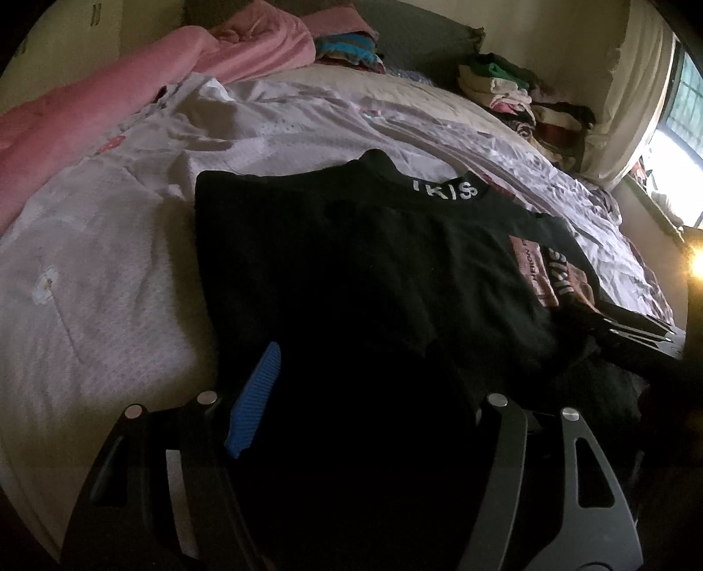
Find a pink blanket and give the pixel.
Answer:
(109, 97)

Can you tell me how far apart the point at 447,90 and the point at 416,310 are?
1860mm

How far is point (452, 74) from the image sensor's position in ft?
4.64

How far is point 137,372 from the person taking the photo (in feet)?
0.31

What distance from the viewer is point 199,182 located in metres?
0.14

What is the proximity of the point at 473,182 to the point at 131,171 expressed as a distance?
0.36 m

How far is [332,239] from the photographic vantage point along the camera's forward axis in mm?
148

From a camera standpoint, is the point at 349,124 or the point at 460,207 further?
the point at 349,124

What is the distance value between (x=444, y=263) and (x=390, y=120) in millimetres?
394

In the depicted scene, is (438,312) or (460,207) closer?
(438,312)

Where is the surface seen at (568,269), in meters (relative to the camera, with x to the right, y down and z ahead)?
(0.210, -0.010, 0.200)

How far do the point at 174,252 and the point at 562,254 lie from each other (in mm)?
349

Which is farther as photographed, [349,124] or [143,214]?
[349,124]

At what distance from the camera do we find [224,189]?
14.3 cm

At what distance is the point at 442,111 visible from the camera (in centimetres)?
72.9

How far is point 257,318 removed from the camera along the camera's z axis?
0.12m

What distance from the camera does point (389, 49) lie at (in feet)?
4.23

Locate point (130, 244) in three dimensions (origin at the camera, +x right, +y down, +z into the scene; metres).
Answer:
(-0.148, -0.024, 0.137)
